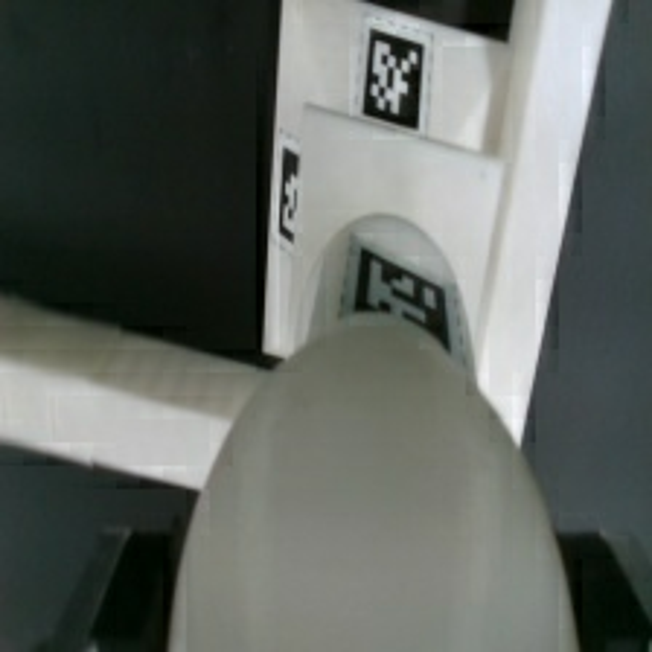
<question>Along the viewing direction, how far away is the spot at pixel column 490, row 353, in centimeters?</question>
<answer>~17.4 centimeters</answer>
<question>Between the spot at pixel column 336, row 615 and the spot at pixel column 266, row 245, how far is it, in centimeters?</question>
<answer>~14.6 centimeters</answer>
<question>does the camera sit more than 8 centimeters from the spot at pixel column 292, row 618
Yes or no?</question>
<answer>no</answer>
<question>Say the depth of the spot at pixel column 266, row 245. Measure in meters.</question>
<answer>~0.198 meters</answer>
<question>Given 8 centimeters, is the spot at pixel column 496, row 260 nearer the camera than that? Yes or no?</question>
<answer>no</answer>
